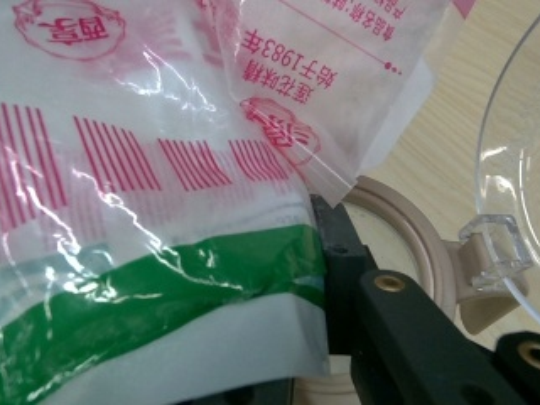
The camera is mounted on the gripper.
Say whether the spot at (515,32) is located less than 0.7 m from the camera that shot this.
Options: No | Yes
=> Yes
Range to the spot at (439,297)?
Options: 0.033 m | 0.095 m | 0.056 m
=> 0.095 m
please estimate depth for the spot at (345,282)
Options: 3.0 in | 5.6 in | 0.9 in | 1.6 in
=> 3.0 in
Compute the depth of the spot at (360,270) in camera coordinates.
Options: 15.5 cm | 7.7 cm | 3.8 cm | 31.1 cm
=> 7.7 cm
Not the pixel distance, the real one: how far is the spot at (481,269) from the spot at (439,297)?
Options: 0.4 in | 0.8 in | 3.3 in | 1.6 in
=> 0.8 in
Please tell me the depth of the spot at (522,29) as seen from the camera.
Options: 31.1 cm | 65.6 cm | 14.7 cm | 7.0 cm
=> 31.1 cm
